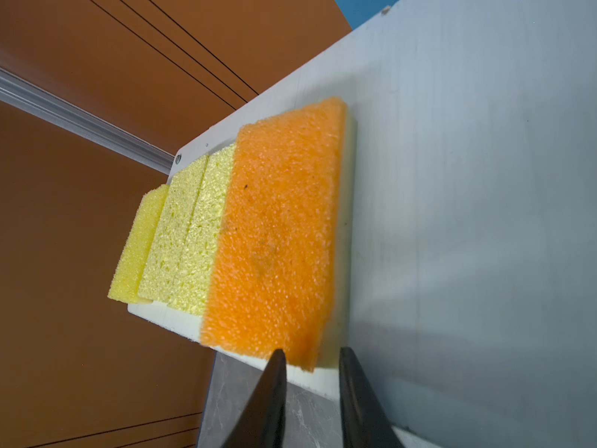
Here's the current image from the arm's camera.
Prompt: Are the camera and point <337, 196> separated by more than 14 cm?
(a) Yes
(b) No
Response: b

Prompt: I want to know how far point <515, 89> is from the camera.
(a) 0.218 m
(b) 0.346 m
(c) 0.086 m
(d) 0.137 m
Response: c

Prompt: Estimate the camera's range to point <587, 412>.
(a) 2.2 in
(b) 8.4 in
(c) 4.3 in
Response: a

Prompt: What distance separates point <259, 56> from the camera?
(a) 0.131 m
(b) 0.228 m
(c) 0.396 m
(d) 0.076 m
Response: c

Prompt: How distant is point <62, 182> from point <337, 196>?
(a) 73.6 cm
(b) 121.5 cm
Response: a

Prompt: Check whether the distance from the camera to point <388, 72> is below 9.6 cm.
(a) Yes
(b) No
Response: b

